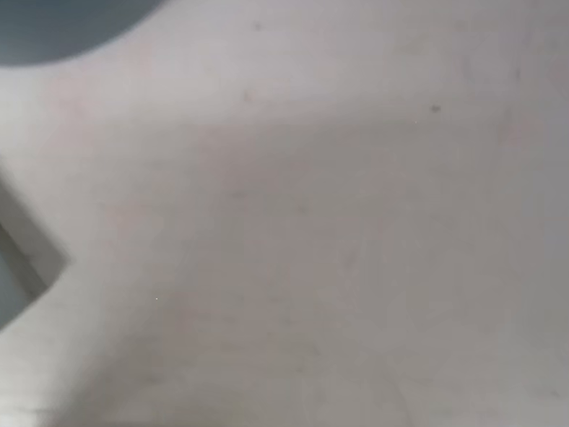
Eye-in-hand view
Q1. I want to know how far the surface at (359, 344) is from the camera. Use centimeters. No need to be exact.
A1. 11 cm

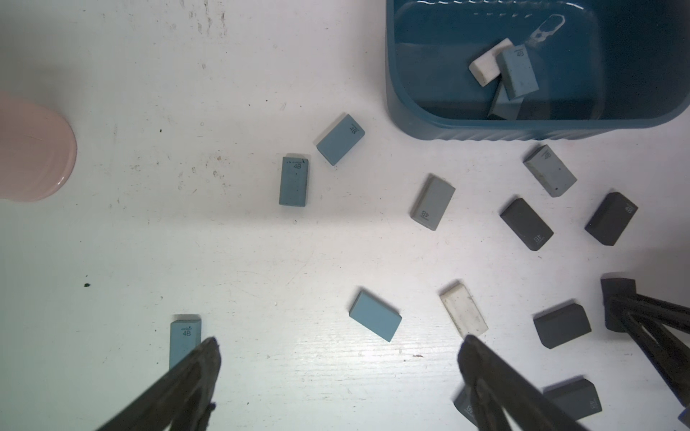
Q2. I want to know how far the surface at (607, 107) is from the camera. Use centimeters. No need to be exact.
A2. 24 cm

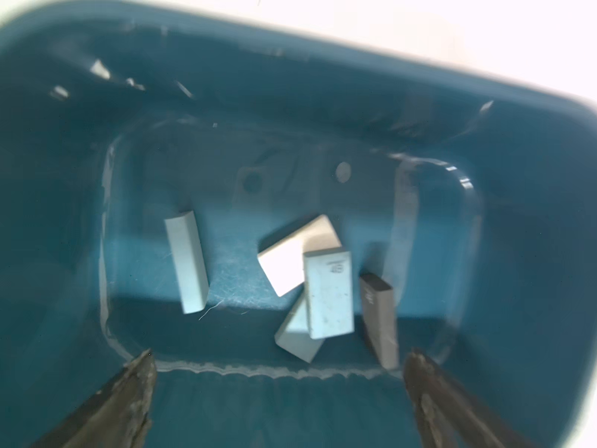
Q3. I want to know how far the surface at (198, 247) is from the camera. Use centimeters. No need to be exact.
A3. 13 cm

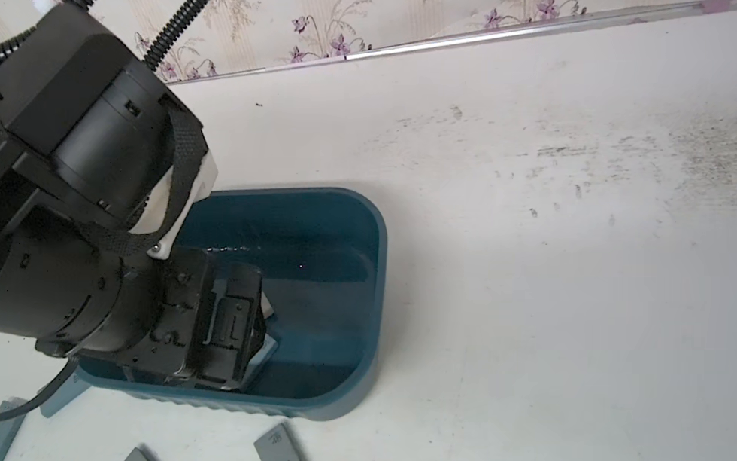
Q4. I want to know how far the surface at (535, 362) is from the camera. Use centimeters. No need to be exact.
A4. 38 cm

